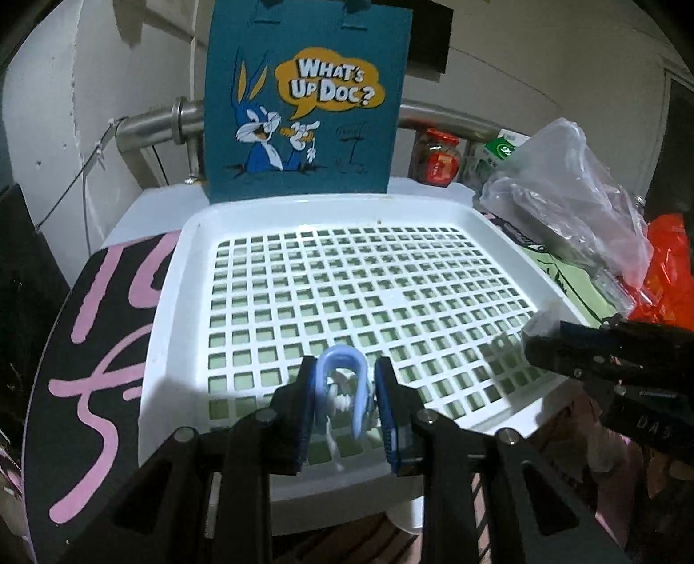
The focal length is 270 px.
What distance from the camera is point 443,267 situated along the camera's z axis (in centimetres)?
24.3

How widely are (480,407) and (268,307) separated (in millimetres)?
153

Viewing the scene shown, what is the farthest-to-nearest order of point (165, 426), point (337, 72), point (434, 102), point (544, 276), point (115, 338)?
point (434, 102) → point (337, 72) → point (544, 276) → point (115, 338) → point (165, 426)

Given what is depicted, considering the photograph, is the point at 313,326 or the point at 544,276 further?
the point at 544,276

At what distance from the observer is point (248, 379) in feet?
0.456

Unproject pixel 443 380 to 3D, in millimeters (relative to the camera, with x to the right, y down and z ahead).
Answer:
(59, 59, 151)

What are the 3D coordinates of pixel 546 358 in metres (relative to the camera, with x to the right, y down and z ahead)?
(0.114, 0.042, 0.121)

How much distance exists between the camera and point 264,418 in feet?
0.241

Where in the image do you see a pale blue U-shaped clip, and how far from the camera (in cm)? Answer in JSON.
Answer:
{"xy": [341, 355], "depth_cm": 11.5}

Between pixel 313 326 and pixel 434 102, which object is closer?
pixel 313 326

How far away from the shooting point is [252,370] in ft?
0.472

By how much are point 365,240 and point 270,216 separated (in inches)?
3.77

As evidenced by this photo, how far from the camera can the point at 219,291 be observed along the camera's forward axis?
0.189 m

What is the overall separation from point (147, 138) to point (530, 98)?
2.455m

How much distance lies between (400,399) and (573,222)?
16.44 inches

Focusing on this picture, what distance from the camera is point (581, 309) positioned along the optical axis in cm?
23.8

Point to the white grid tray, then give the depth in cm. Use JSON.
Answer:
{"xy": [181, 304], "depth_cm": 14.9}

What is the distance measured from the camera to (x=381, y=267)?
0.230m

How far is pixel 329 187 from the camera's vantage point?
0.373 meters
